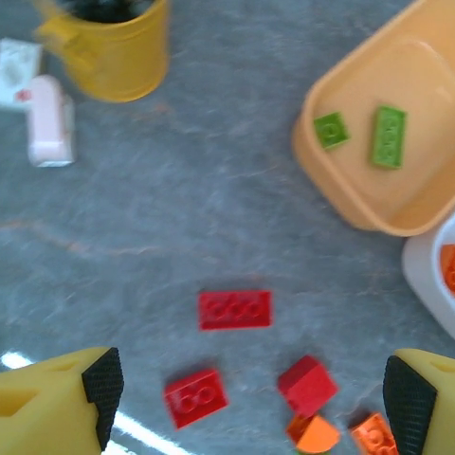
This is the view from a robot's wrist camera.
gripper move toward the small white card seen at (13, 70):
left: 0.201 m / up: 0.056 m / forward: 0.261 m
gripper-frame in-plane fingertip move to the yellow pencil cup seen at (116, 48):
left: 0.095 m / up: 0.072 m
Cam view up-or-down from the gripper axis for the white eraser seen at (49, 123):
up
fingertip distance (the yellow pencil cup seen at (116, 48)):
0.243 m
